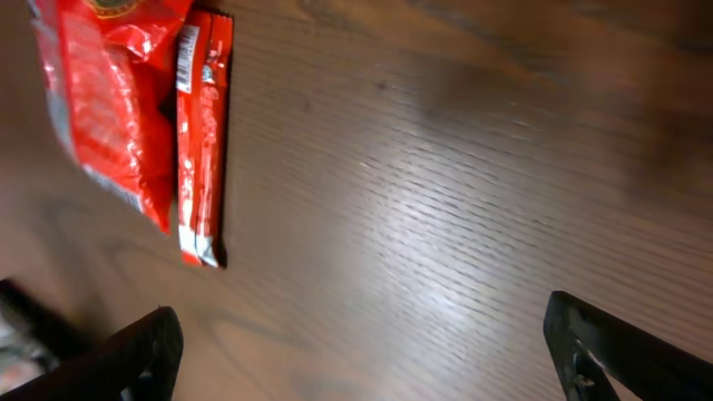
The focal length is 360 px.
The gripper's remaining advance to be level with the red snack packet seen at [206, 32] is one hundred twenty millimetres.
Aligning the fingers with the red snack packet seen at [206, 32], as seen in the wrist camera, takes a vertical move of seventy-two millimetres up.
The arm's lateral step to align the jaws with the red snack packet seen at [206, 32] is seventy-two millimetres to the left.
